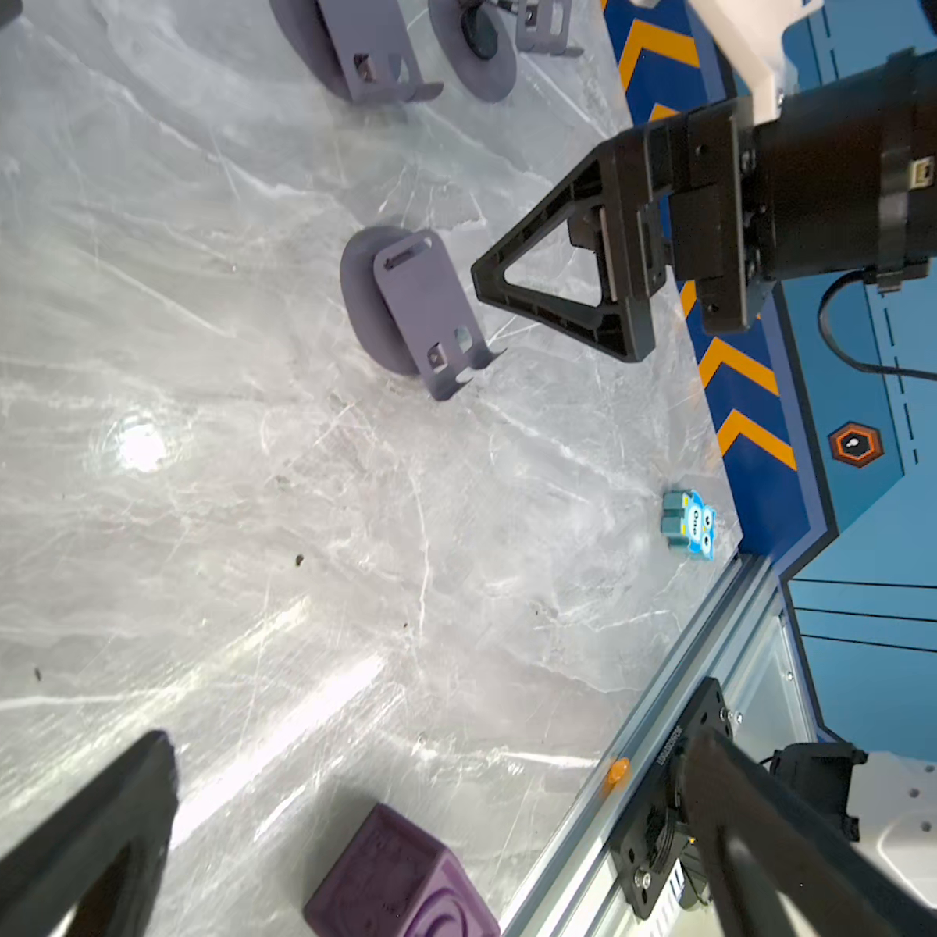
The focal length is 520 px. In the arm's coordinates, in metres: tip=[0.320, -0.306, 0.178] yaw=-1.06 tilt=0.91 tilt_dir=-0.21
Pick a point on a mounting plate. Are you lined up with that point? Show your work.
Mounting plate: pixel (670, 751)
Going straight down, the gripper lands at: (182, 646)
Offset right in the image ≈ 0.384 m
Offset up in the image ≈ -0.117 m
Image right, in the arm's axes = (cos(yaw), sin(yaw)) = (cos(-1.06), sin(-1.06)) = (0.489, -0.872)
Image up, in the arm's axes = (-sin(yaw), cos(yaw)) = (0.872, 0.489)
Move = offset right × image right + offset up × image up = 0.384 × (0.489, -0.872) + (-0.117) × (0.872, 0.489) = (0.086, -0.392) m
Goal = tip + move = (0.320, -0.306) + (0.086, -0.392) = (0.406, -0.698) m
Distance to move = √(0.086² + (-0.392)²) = 0.401 m
Lined up (within 0.02 m)? 0.401 ≥ 0.02, so no
